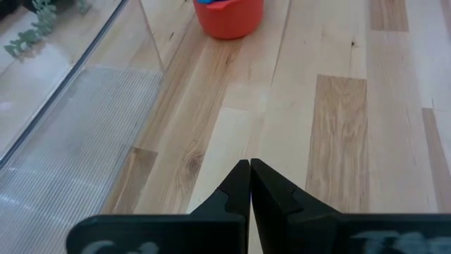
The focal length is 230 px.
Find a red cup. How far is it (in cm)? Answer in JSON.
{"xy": [229, 17], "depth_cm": 23.5}
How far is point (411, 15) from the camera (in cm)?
25.2
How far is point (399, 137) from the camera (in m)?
0.186
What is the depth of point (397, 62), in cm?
22.3
